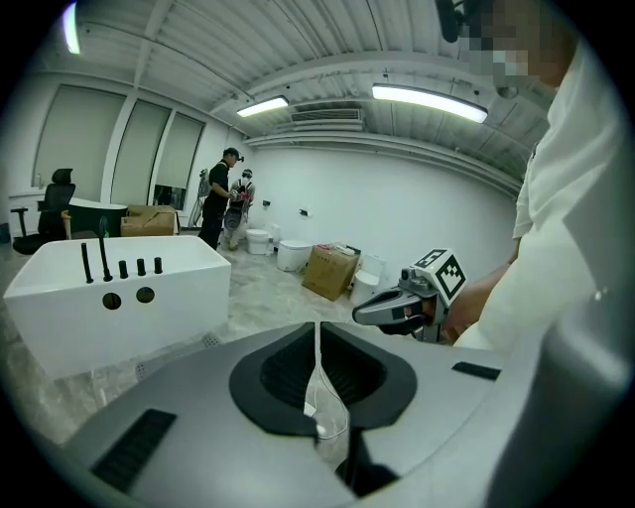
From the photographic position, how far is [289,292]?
194.1 centimetres

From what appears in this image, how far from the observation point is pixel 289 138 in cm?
264.8

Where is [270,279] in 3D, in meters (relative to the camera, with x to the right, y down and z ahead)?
(-0.686, 0.403, 2.127)

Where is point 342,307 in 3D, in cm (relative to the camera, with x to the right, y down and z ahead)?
(35.0, 75.5, 196.1)

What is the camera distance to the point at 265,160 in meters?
3.371

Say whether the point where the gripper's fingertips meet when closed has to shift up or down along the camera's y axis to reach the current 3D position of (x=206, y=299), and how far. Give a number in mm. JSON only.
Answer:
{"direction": "down", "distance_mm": 282}

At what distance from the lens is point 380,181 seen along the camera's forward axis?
2322 millimetres

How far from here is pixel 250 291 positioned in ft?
5.561

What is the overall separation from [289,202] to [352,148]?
66.75 inches

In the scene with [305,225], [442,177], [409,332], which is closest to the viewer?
[409,332]

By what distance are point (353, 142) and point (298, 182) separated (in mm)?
1381

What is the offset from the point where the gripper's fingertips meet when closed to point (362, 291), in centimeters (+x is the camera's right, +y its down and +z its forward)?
(64.1, 50.8, 194.2)

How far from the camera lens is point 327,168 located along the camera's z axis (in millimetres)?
2702

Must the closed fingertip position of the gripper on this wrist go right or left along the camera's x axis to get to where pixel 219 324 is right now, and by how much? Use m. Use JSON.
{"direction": "left", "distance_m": 0.828}

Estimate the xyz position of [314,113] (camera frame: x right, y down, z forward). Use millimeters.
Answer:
(-50, -2249, 1919)

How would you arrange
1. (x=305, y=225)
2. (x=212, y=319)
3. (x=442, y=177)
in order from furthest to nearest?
(x=305, y=225) → (x=442, y=177) → (x=212, y=319)

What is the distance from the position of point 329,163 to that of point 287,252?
1.912 m

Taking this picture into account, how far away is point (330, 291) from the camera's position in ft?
6.757

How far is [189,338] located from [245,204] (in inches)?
90.74

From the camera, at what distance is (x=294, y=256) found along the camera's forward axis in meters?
2.497

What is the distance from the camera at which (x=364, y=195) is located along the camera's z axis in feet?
8.107

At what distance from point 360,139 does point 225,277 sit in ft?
8.751

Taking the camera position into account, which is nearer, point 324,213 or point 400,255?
point 400,255

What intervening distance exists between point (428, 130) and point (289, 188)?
9.184 feet

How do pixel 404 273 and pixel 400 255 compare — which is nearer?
pixel 404 273

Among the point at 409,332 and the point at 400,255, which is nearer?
the point at 409,332

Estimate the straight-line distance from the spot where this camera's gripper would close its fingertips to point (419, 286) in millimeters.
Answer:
178
